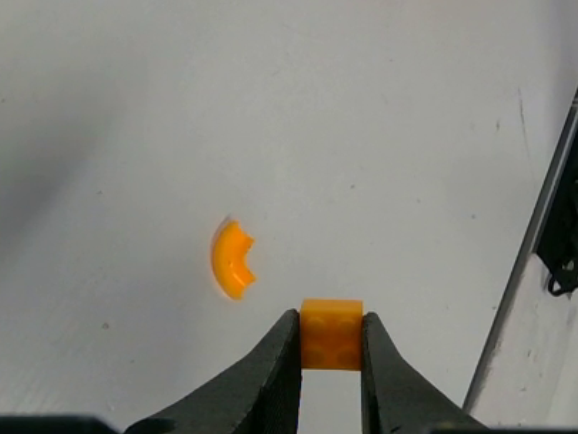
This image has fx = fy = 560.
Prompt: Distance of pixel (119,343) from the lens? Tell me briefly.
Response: The image puts pixel (119,343) at a depth of 0.281 m.

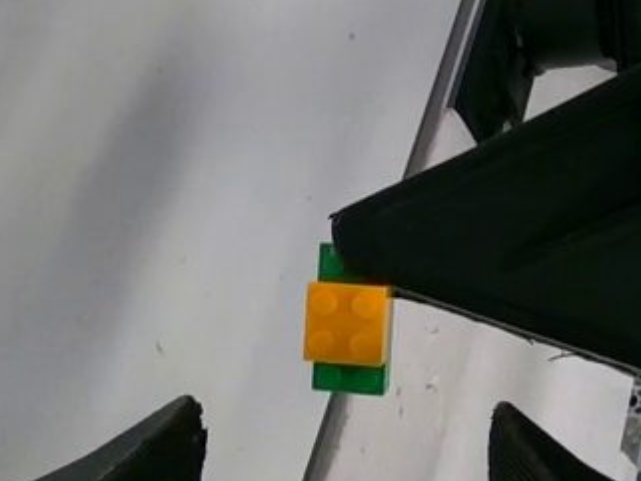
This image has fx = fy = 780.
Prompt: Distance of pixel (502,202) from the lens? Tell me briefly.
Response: The image puts pixel (502,202) at a depth of 0.151 m.

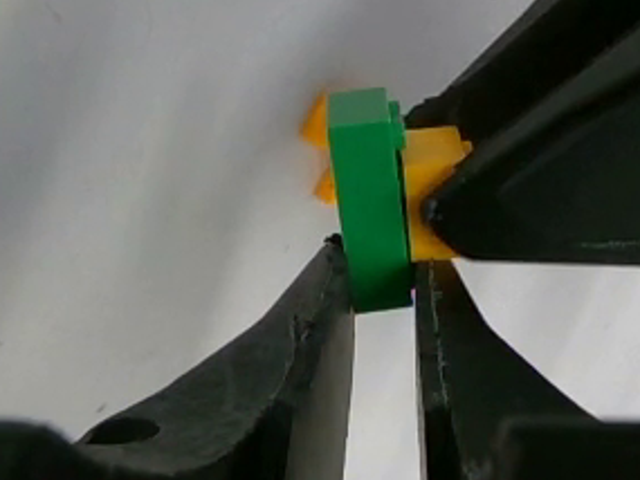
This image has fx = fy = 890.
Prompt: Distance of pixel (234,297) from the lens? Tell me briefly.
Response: The image puts pixel (234,297) at a depth of 0.289 m.

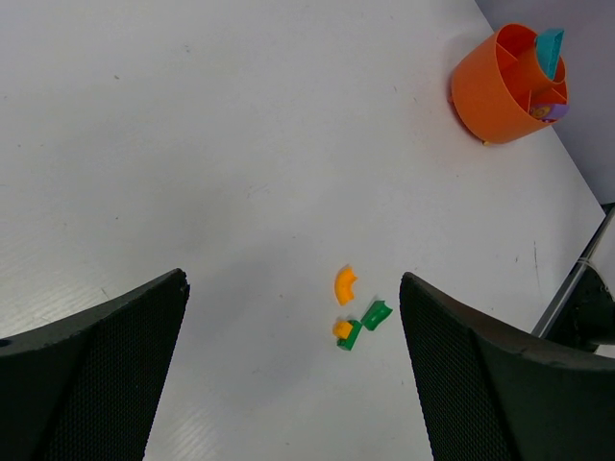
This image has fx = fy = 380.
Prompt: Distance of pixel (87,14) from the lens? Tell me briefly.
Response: The image puts pixel (87,14) at a depth of 0.362 m.

